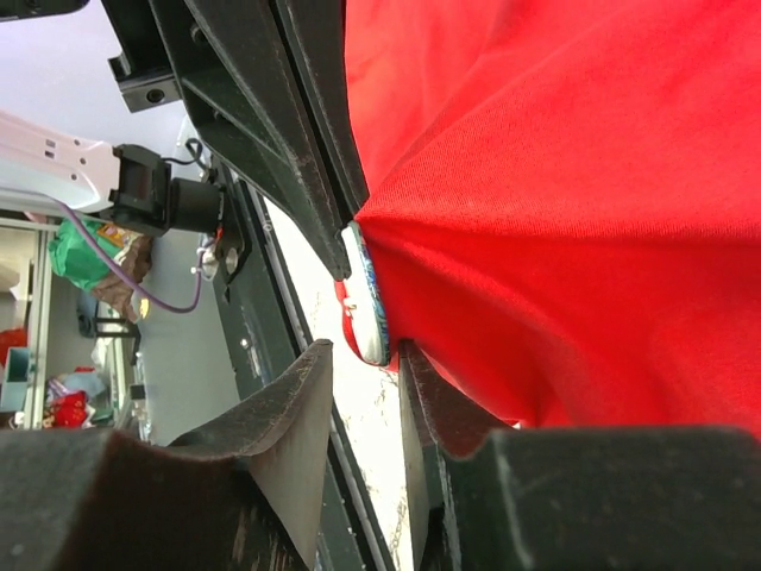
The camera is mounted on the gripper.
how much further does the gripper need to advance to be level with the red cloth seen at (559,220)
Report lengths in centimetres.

2.5cm

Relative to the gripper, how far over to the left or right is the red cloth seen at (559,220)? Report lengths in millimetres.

59mm right

